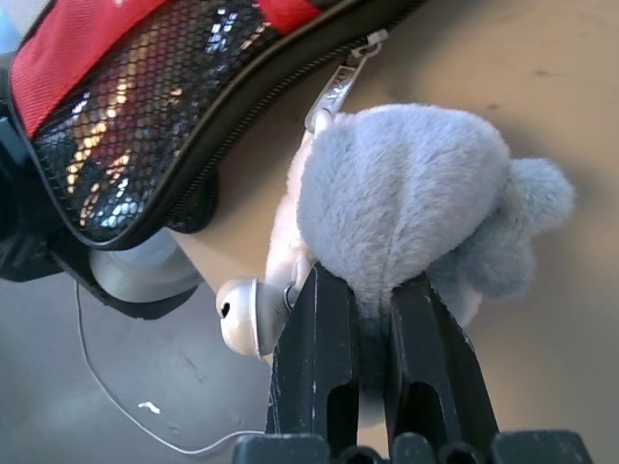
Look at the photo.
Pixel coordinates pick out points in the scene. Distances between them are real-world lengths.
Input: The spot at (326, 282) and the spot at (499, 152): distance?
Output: ~2.0 inches
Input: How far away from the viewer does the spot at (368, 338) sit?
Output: ~4.0 inches
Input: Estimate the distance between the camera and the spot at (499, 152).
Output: ~4.2 inches
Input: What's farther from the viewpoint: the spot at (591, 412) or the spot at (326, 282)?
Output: The spot at (591, 412)
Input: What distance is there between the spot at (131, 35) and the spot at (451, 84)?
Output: ~4.5 inches
